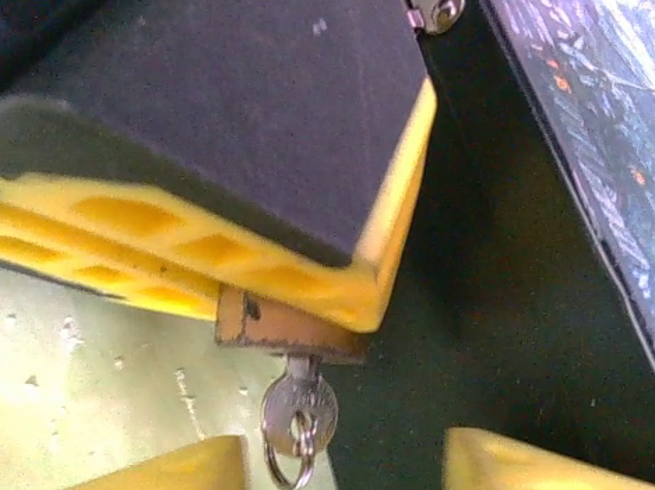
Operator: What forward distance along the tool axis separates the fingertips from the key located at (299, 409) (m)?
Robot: 0.005m along the approach axis.
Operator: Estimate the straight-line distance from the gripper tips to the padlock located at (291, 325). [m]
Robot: Roughly 0.026m.
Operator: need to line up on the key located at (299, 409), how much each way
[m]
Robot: I'd say 0.008m to the left and 0.006m up.
